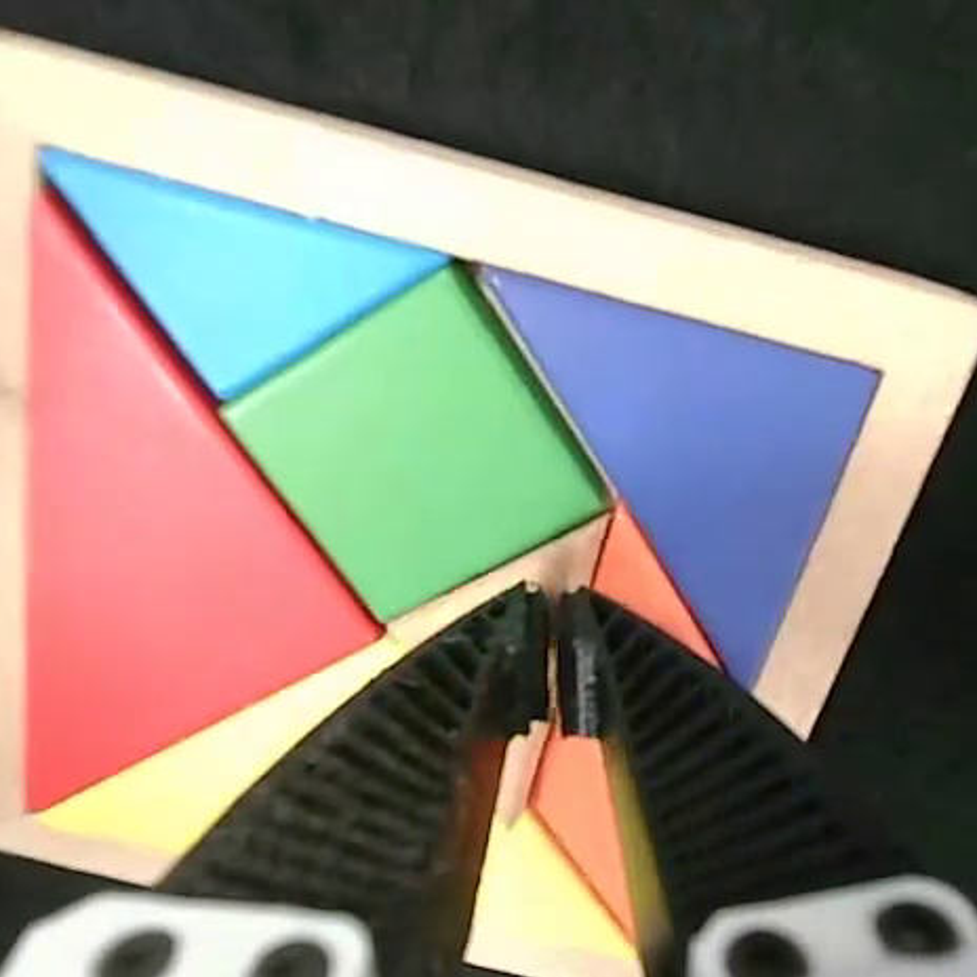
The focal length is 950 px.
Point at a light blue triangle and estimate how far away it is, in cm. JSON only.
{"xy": [226, 253], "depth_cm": 11.7}
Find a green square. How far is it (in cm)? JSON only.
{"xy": [415, 443], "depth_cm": 12.4}
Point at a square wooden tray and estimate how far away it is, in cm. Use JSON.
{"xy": [584, 222], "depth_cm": 11.4}
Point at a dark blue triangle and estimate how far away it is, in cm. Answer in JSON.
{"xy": [687, 422], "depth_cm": 12.3}
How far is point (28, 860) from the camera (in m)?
0.160
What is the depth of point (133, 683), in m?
0.141
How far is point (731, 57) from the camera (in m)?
0.111
